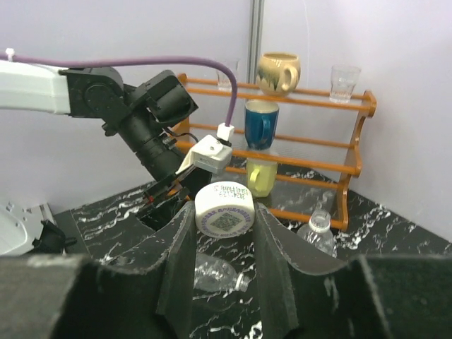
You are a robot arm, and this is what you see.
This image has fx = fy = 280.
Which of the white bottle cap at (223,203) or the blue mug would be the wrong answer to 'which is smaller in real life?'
the blue mug
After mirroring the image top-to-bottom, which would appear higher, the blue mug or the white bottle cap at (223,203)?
the white bottle cap
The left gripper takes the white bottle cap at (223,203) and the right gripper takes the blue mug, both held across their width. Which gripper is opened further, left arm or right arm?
right arm
